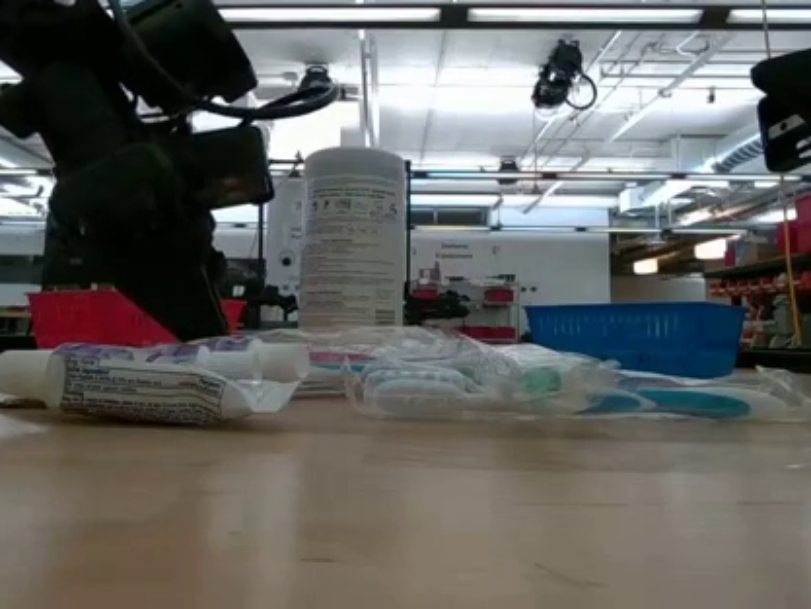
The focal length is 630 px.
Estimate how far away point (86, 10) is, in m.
0.359
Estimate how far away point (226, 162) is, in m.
0.359
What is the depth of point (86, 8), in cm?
35.9
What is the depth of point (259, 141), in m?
0.368
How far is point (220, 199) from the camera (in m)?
0.393
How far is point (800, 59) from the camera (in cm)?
35.1
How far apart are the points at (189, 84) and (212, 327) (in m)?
0.150
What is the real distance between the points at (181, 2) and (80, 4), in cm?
5.6
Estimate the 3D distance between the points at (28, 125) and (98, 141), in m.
0.077
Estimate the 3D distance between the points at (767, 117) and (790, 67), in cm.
11.7
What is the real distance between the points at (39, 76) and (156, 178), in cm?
14.6
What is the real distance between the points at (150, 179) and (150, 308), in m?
0.082
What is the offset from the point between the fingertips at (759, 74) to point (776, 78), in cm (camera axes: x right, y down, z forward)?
0.5, 0.4, -0.7
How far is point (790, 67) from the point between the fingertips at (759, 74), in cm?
1.5
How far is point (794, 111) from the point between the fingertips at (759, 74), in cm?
3.5
